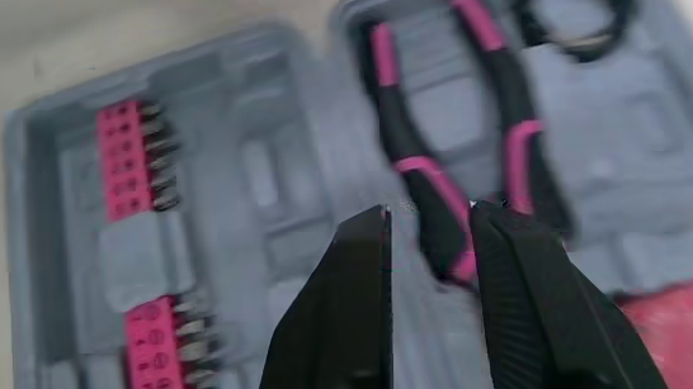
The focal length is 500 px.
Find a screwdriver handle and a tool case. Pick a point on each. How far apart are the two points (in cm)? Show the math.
Screwdriver handle: pixel (446, 240), depth: about 15.7 cm
Tool case: pixel (665, 167), depth: about 17.1 cm
Offset in the image plane: about 8.2 cm
Depth offset = 17.1 - 15.7 = 1.4 cm
Straight-line distance = sqrt(offset in the image plane^2 + depth offset^2) = sqrt(8.2^2 + 1.4^2) = 8.3 cm
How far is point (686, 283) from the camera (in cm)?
15.3
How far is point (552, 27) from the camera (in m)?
0.184
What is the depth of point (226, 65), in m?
0.185
